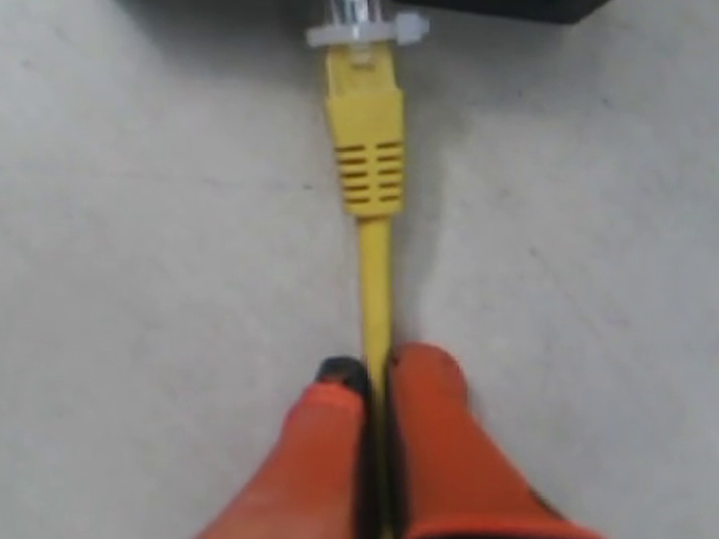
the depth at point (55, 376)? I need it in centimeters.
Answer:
12.5 cm.
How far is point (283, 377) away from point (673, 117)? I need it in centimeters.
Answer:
8.1 cm.
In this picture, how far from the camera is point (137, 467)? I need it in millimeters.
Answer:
128 mm.
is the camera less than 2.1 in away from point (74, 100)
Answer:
No.
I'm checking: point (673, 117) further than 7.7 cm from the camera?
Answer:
Yes.
